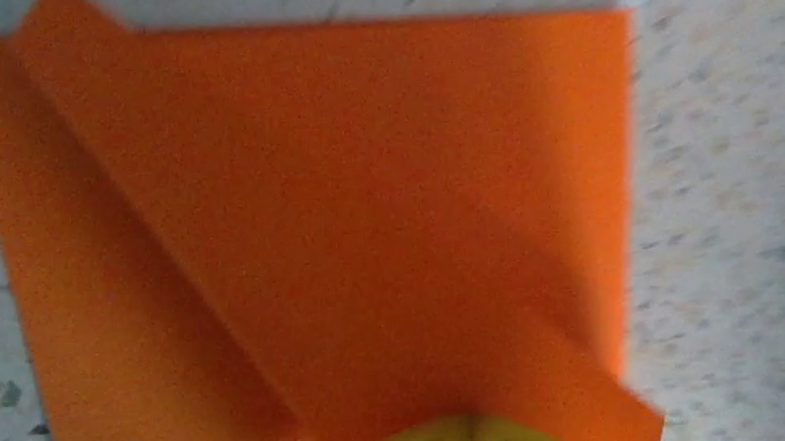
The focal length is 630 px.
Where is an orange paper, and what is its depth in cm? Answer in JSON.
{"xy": [352, 228], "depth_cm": 7.6}
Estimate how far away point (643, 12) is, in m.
0.110
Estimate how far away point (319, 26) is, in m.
0.084
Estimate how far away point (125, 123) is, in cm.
6.4
